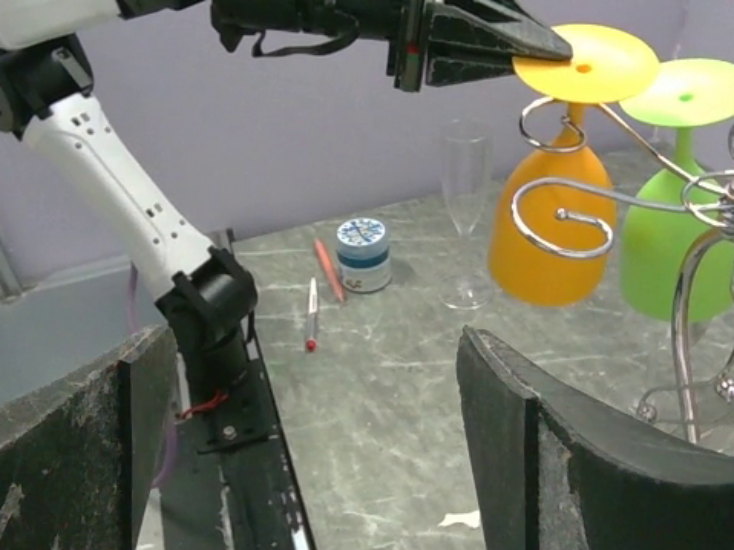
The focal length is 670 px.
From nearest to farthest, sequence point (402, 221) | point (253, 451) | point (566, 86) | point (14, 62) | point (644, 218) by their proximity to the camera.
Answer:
1. point (566, 86)
2. point (644, 218)
3. point (14, 62)
4. point (253, 451)
5. point (402, 221)

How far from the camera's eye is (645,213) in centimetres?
46.1

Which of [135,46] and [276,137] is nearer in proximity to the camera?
[135,46]

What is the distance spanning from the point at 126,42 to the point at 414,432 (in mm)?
545

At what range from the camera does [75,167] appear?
0.581 metres

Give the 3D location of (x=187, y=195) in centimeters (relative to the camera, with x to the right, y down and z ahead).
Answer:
(-24.4, -10.8, 89.1)

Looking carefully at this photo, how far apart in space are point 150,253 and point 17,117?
0.531 ft

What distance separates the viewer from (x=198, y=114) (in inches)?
32.77

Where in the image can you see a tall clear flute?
(466, 212)

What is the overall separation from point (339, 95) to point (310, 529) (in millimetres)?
551

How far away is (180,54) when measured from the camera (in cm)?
78.3

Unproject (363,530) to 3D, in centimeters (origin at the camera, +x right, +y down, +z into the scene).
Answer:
(-0.3, 21.4, 56.2)

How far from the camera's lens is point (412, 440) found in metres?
0.632

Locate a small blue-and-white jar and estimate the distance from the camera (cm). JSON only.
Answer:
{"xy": [362, 255], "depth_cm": 78.7}

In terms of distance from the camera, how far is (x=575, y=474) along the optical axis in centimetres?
7.7

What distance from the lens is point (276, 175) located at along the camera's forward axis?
91.5cm

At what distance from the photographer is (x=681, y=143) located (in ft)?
1.350

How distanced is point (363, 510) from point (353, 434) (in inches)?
3.29

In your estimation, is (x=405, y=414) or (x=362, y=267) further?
(x=362, y=267)
